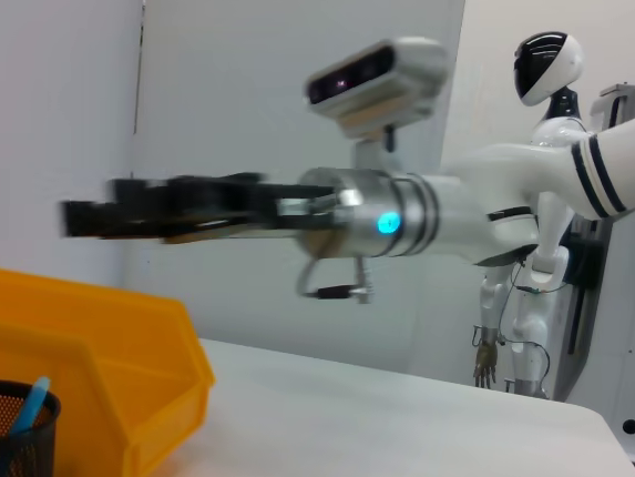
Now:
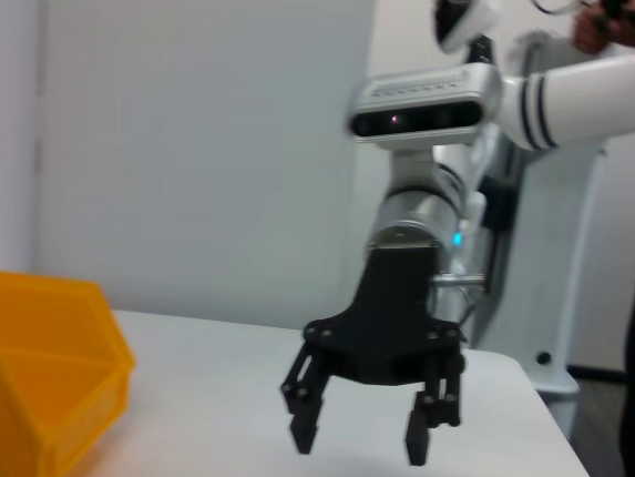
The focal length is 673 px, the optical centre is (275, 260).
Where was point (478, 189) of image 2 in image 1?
[562, 242]
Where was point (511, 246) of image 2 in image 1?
[597, 304]
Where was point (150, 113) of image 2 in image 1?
[236, 153]
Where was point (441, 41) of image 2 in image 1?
[524, 93]
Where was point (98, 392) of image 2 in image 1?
[179, 401]
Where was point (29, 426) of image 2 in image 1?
[117, 423]
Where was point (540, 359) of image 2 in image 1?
[627, 428]
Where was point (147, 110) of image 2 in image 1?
[234, 149]
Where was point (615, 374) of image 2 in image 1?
out of view
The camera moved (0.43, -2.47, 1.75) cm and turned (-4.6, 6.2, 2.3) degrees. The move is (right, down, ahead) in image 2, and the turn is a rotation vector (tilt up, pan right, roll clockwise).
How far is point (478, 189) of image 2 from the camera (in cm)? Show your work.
In image 1: (562, 242)
Lens distortion: small
With the camera's turn undone = (562, 242) rotated by (4.6, -6.2, -2.3) degrees = (479, 180)
Shift in y = 180 - 189 = -9 px, too small to triangulate
Depth by eye ≈ 195.1 cm
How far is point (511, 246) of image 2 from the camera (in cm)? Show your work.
In image 1: (597, 304)
Lens distortion: small
With the camera's turn undone = (597, 304) rotated by (4.6, -6.2, -2.3) degrees = (512, 238)
Shift in y = 238 - 246 = -8 px, too small to triangulate
Depth by eye ≈ 202.8 cm
